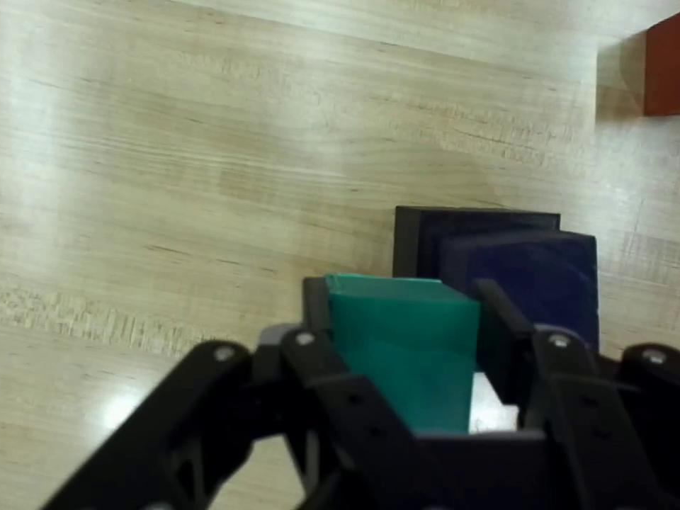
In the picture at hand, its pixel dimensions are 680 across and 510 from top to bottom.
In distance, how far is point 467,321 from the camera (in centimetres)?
15.7

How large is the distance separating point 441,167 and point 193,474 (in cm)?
25.7

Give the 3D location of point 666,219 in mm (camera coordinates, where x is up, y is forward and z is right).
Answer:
(21, 322, 194)

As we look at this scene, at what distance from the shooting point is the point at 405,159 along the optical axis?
0.315 metres

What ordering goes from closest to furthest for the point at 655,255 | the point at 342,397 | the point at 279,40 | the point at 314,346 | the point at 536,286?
the point at 342,397
the point at 314,346
the point at 536,286
the point at 279,40
the point at 655,255

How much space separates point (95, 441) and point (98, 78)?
233mm

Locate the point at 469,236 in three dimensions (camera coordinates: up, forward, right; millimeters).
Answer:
(8, 240, 58)

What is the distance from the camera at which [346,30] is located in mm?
305

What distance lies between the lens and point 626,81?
312mm

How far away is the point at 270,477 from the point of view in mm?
343

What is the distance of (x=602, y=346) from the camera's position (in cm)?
33.2

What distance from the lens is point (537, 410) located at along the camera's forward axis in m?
0.111

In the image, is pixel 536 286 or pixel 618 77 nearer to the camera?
pixel 536 286

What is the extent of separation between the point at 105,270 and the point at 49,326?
0.178ft

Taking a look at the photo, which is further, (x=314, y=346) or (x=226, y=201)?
(x=226, y=201)

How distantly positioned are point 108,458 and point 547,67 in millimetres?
311

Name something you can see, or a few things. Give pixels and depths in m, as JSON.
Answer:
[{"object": "green block", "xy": [406, 353], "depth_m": 0.156}]

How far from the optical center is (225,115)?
0.310 metres
